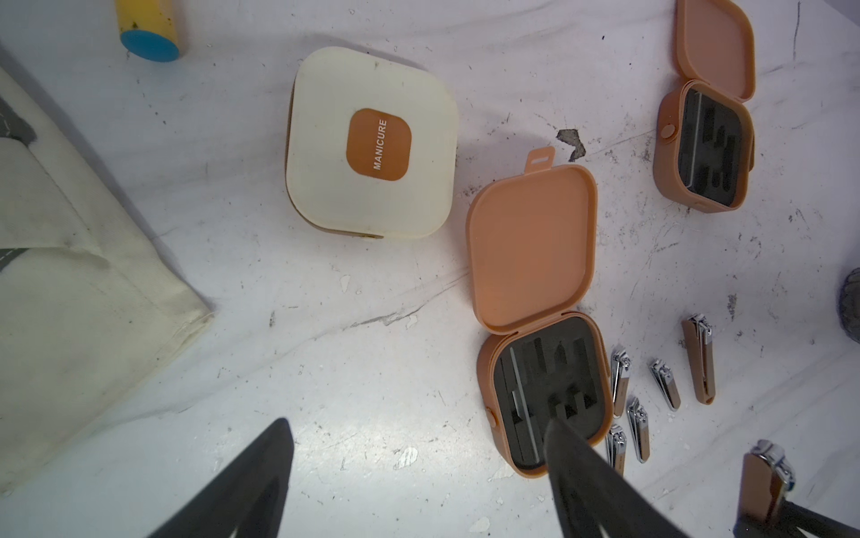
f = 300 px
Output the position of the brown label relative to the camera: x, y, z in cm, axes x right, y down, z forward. (-2.8, -7.8, 19.5)
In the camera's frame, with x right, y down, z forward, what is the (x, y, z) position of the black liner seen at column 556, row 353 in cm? (10.8, 6.8, 24.7)
